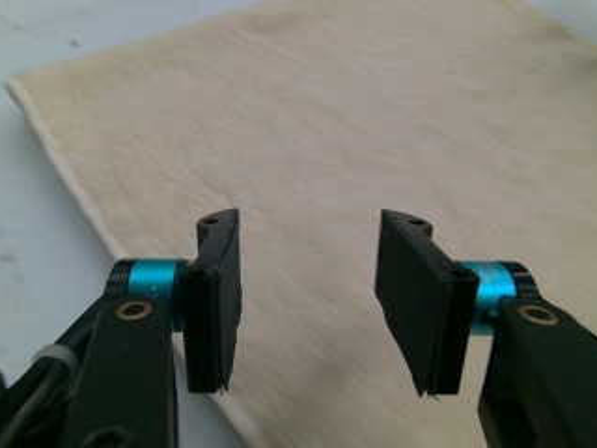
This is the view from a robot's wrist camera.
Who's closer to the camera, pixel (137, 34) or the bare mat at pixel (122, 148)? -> the bare mat at pixel (122, 148)
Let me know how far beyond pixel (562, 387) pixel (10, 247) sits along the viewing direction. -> around 87mm
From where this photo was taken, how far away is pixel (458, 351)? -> around 77mm
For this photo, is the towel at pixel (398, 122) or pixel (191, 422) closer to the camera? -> pixel (191, 422)
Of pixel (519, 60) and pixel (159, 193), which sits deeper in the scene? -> pixel (519, 60)
